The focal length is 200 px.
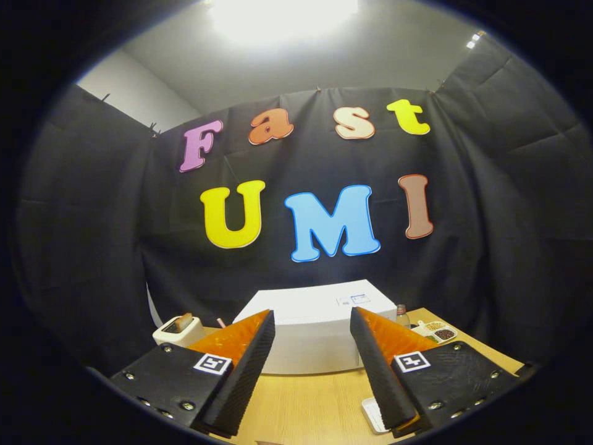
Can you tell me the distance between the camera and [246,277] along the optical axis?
813 mm

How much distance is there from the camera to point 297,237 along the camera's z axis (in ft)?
2.579

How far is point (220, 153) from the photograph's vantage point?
915 millimetres

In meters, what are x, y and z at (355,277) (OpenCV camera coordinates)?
(0.228, 0.248, 0.739)

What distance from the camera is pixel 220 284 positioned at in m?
0.825

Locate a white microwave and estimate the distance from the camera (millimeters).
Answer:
(314, 321), 412 millimeters

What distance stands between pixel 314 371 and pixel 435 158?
1.090 meters

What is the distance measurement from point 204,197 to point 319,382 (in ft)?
3.073

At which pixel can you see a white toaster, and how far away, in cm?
[178,329], 50.5 cm

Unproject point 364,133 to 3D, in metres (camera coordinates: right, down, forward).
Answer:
(0.308, -0.484, 0.824)

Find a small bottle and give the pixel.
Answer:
[401, 314]

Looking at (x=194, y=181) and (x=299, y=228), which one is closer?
(x=299, y=228)

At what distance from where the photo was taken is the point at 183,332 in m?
0.491

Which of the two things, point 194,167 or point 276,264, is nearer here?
point 276,264

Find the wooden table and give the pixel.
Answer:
(308, 402)

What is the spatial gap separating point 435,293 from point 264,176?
97.9cm

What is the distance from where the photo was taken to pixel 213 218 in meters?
0.846

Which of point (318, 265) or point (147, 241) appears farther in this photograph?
point (147, 241)

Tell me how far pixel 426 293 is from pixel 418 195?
50.1cm

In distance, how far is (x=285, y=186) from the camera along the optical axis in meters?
0.824

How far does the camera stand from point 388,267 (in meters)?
0.733
